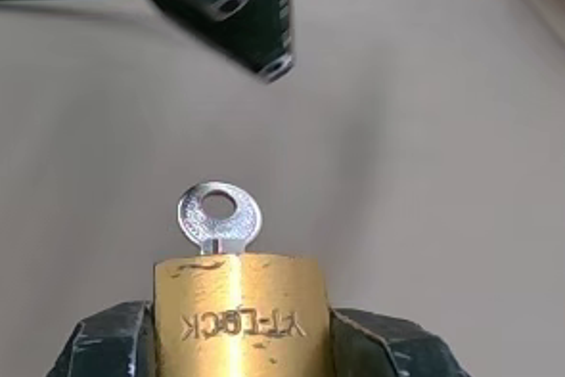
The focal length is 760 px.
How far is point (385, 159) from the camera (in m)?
0.279
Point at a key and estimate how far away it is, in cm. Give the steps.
Pixel: (215, 213)
Edges: (177, 218), (261, 218)
Span in pixels = 261 - 177 = 84 px
Physical span: about 1.3 cm
Distance from the camera = focal length * physical span / span in pixels = 760 * 1.3 / 84 = 11.8 cm
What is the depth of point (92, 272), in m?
0.233
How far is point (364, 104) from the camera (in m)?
0.295
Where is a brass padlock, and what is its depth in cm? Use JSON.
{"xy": [238, 343], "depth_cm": 9.7}
